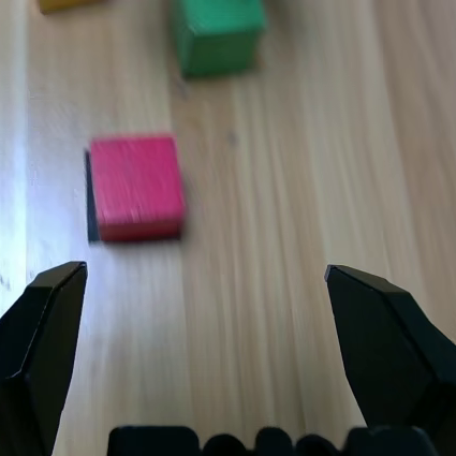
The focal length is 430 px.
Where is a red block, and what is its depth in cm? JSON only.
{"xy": [136, 186], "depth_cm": 19.5}
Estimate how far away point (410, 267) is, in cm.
24.1
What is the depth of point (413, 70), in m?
0.27
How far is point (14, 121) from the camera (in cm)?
23.4
